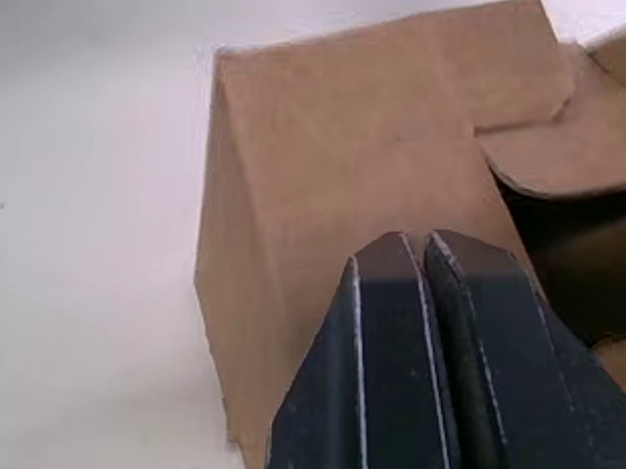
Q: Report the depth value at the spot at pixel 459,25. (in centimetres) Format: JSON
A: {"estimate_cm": 12.8}
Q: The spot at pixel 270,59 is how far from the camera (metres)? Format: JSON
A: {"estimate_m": 0.124}
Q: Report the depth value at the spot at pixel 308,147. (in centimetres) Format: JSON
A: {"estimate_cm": 11.6}
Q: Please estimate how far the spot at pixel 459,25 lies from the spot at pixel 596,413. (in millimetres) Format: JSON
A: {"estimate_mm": 82}
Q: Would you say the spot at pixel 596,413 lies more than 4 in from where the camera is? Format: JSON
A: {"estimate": false}
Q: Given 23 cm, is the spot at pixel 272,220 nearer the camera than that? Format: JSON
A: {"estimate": true}
